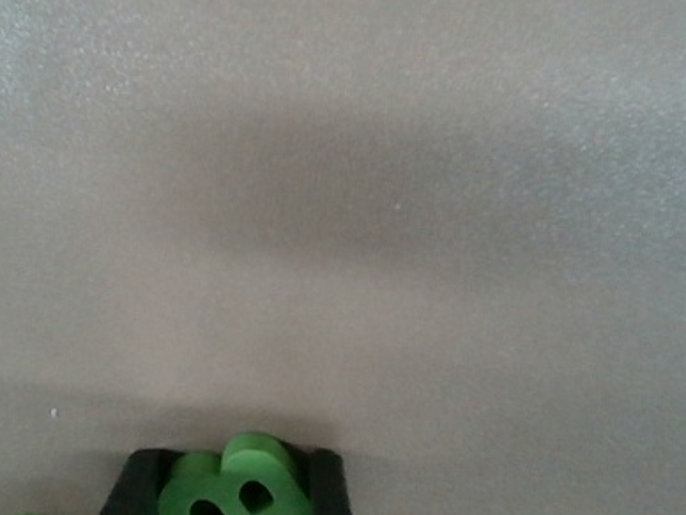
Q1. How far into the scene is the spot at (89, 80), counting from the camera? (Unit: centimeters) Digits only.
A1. 13.6

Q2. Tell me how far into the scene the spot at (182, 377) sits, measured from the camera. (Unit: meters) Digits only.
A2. 0.150

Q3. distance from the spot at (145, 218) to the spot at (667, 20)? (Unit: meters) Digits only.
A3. 0.115

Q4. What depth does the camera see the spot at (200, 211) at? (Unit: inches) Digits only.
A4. 5.7

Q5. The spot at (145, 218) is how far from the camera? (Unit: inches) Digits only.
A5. 5.6

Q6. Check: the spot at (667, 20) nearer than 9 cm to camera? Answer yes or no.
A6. No

